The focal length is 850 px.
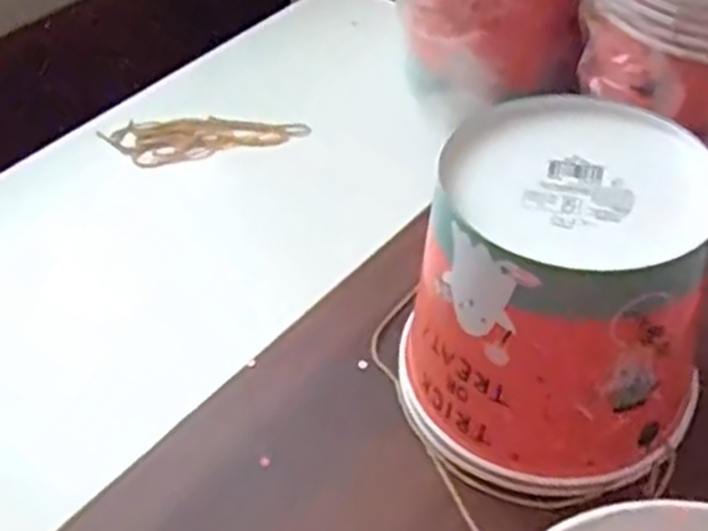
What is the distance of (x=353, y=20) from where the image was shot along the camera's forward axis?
0.808 meters

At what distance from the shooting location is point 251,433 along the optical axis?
47.5 centimetres

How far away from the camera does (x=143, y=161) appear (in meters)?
0.677

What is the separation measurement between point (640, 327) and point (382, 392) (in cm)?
17.0

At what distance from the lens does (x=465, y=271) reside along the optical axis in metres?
0.385

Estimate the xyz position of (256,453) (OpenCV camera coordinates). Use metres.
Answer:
(-0.054, 0.103, 0.467)

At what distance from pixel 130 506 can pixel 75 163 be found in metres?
0.325

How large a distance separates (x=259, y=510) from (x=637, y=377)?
0.673 ft

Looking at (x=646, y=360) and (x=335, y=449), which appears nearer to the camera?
(x=646, y=360)

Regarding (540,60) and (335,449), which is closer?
(335,449)

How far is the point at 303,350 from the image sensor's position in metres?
0.513

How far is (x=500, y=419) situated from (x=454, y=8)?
0.315 meters

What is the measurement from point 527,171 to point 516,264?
0.229ft

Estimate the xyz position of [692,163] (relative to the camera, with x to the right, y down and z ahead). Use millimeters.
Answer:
(161, -48, 402)

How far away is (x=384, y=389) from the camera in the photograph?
49.4cm

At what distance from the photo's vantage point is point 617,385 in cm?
38.9

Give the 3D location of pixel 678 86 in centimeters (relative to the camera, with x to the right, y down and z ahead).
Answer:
(18.5, -10.2, 48.2)

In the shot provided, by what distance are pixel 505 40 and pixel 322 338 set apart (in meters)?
0.264

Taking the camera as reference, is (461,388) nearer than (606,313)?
No

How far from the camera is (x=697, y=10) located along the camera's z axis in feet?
1.581

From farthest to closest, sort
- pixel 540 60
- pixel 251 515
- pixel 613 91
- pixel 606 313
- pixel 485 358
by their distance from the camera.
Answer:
pixel 540 60, pixel 613 91, pixel 251 515, pixel 485 358, pixel 606 313

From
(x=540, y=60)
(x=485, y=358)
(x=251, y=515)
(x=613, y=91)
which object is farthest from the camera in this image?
(x=540, y=60)

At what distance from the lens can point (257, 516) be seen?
0.447 metres
